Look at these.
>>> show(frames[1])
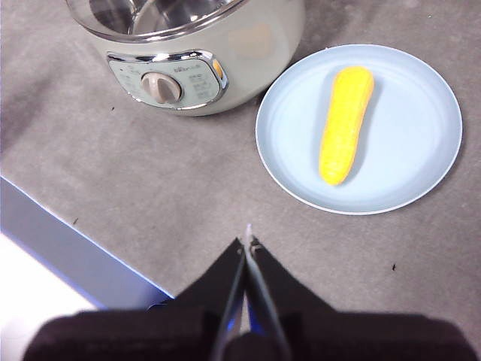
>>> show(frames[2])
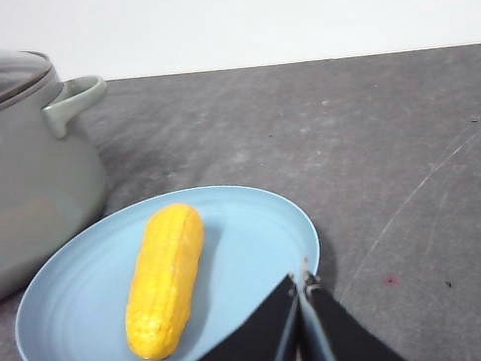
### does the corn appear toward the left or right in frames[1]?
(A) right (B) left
A

